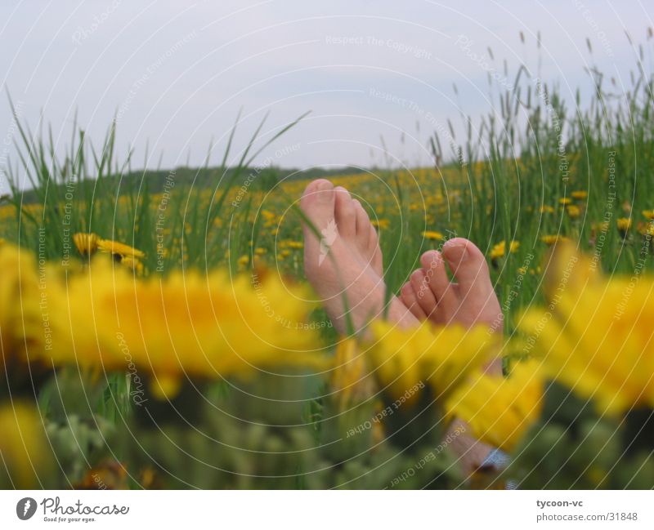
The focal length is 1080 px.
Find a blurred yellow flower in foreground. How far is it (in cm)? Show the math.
Location: (183, 324)
Endpoints: (63, 317), (313, 331)
Size in the image = √((313 - 63)² + (331 - 317)²) = 250 px
Real size ≈ 4.2 cm
Distance = focal length × real size / size in the image = 1080 × 4.2 / 250 = 18.1 cm
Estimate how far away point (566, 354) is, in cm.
18.5
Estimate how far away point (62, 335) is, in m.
0.184
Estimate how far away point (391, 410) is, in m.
0.186
